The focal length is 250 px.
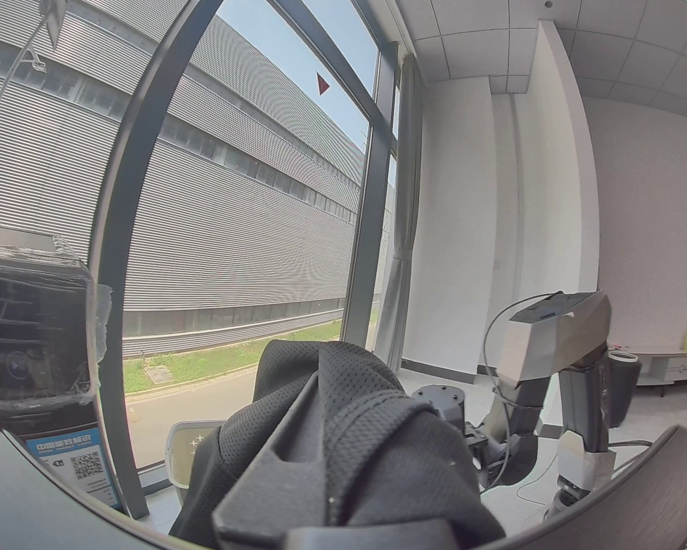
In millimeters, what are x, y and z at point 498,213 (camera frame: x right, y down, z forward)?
(1443, -535, 2004)

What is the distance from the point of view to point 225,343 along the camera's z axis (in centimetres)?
81.3

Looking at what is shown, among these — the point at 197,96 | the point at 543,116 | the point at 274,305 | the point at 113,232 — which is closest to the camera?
the point at 113,232

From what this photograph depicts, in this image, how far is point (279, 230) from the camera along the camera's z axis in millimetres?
989

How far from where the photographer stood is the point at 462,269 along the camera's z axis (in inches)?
78.21

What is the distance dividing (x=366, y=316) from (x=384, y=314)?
283mm

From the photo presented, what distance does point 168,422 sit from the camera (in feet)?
2.030

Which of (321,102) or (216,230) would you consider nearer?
(216,230)

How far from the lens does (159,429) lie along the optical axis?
0.588 metres

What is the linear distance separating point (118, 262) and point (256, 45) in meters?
0.945

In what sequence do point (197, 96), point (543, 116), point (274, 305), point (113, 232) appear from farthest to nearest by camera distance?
1. point (543, 116)
2. point (274, 305)
3. point (197, 96)
4. point (113, 232)

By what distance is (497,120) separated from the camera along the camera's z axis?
193.7 centimetres

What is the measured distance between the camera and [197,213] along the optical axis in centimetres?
65.2

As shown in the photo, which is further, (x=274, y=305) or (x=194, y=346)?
(x=274, y=305)

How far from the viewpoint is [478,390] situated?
1.811 meters

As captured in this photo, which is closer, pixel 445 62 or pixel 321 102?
pixel 321 102

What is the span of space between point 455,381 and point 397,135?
220.8 cm

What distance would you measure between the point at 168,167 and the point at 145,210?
141mm

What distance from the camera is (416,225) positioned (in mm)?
2032

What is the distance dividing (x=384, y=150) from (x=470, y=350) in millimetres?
1812

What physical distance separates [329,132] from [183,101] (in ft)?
2.797

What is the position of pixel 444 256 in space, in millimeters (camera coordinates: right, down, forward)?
(876, -149, 2049)

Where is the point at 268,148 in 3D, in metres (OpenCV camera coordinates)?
(-0.299, -0.497, 0.863)
